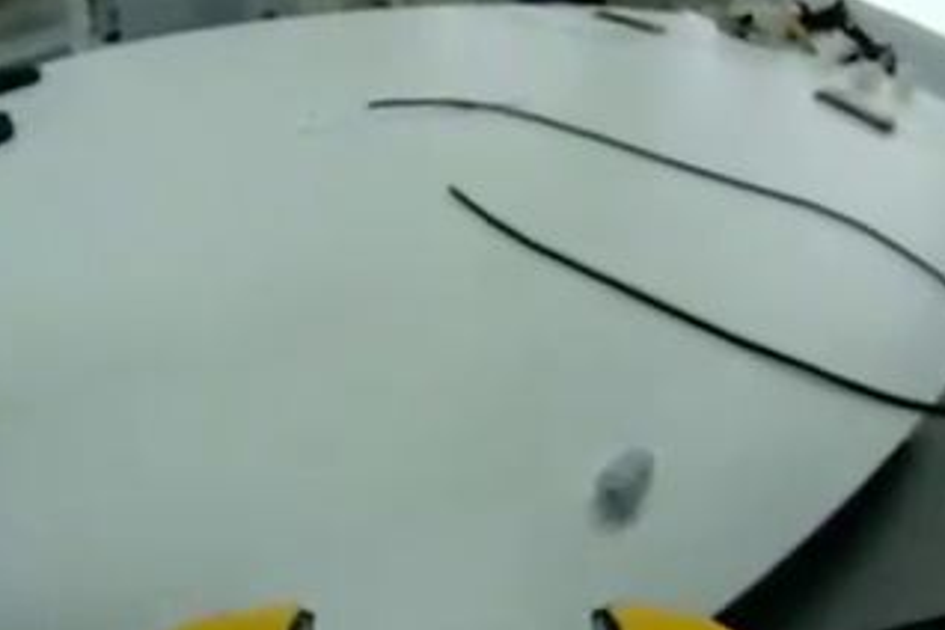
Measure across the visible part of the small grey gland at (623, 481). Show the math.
Physical span ≈ 3.8 cm
Edge pixels: (609, 524), (634, 450)
Apparent span = √((634 − 609)² + (524 − 450)²) = 78 px
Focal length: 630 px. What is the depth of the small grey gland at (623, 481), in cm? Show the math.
Distance = focal length × physical span / apparent span = 630 × 3.8 / 78 = 30.7 cm
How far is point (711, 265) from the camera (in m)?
0.470
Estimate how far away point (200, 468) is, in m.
0.291
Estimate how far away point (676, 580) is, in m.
0.258
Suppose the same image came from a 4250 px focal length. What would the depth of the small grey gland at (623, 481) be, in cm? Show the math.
Distance = focal length × physical span / apparent span = 4250 × 3.8 / 78 = 207.1 cm
